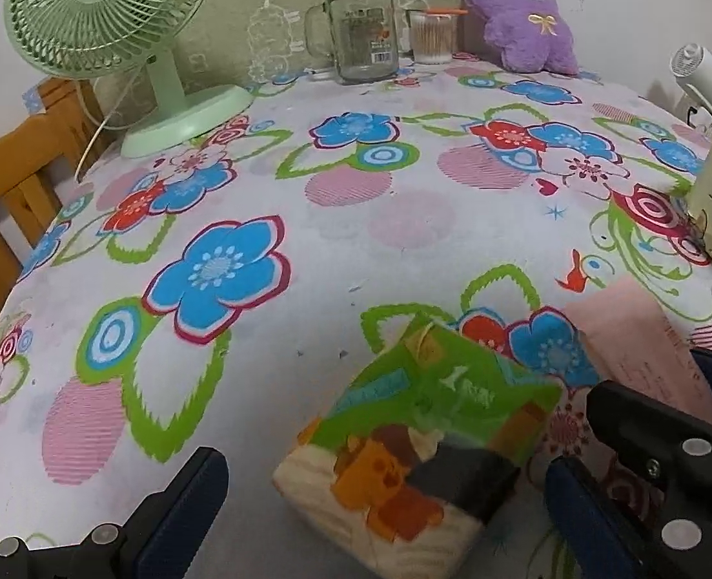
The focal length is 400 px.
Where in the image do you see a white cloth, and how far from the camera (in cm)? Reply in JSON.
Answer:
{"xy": [315, 251], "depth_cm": 19.7}

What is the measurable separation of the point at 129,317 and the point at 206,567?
137 mm

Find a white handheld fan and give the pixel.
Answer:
(703, 76)

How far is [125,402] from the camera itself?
0.148 metres

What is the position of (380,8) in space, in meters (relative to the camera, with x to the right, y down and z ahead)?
(0.021, -0.319, 0.366)

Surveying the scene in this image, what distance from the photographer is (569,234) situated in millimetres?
182

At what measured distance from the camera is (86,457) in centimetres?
13.0

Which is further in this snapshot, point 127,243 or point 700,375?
point 127,243

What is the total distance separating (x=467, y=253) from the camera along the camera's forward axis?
181 mm

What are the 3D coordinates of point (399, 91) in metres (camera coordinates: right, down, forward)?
(0.042, -0.210, 0.382)

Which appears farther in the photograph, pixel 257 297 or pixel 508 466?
pixel 257 297

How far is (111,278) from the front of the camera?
0.216 metres

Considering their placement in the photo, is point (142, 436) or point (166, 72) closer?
point (142, 436)

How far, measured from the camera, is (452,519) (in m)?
0.081

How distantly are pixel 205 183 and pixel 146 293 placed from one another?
11.9 centimetres

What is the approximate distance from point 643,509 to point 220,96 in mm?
517

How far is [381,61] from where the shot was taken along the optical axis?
405 mm

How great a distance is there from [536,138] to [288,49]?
0.402 meters

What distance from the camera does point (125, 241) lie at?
24.6 cm
